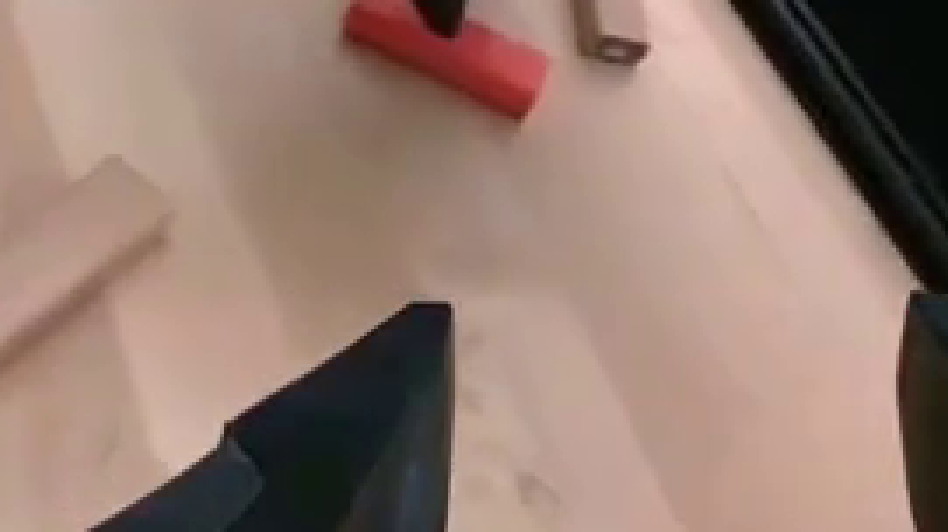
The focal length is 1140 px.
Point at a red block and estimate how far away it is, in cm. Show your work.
Location: (484, 64)
Edge pixels: (352, 0), (540, 92)
Size in pixels = sqrt((540 - 352)^2 + (92 - 0)^2) = 209 px
Real size ≈ 7.6 cm
Distance from the camera = focal length * real size / size in pixels = 1140 * 7.6 / 209 = 41.5 cm
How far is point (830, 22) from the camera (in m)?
1.774
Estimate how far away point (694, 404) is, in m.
0.373
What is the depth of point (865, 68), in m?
1.723
